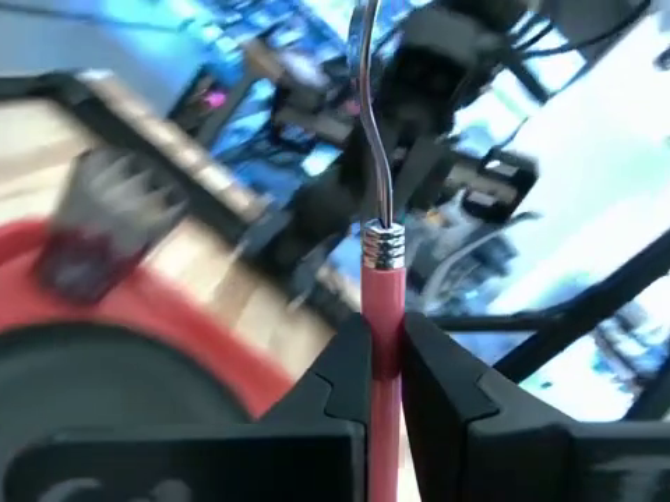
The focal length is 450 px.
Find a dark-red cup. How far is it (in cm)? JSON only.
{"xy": [102, 230], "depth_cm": 35.2}
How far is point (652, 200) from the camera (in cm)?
354.4
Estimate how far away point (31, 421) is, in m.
0.286
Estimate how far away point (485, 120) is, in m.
3.900
